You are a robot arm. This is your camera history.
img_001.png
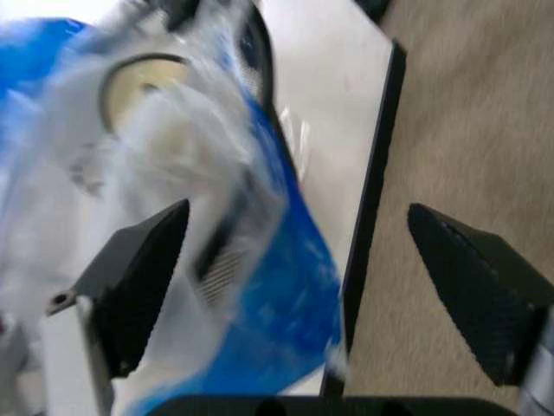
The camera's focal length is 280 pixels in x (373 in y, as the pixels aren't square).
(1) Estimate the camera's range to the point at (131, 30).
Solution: Around 24.9 cm.
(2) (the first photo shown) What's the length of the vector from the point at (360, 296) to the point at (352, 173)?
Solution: Around 20.3 cm.
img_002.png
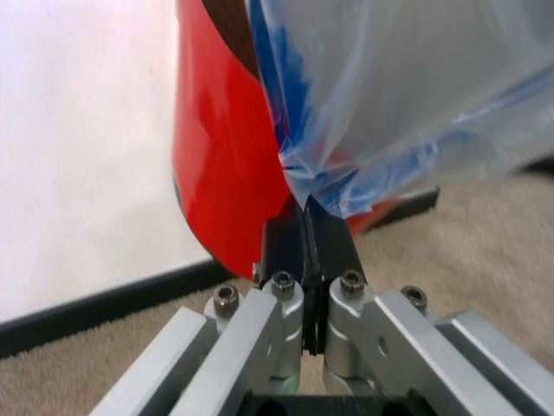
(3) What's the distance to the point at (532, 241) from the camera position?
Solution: Around 71.7 cm.
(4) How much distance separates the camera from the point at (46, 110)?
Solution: Around 33.8 cm.
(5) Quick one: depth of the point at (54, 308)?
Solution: Around 43.2 cm.
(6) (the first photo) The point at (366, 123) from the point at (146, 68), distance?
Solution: Around 53.9 cm.
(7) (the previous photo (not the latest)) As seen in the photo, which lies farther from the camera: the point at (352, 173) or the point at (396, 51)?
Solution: The point at (396, 51).
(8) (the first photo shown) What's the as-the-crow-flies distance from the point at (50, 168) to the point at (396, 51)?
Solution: Around 77.6 cm.
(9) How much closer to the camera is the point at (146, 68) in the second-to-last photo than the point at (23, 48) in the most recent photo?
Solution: 6.2 cm.
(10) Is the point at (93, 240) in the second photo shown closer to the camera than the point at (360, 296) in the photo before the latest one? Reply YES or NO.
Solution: YES.
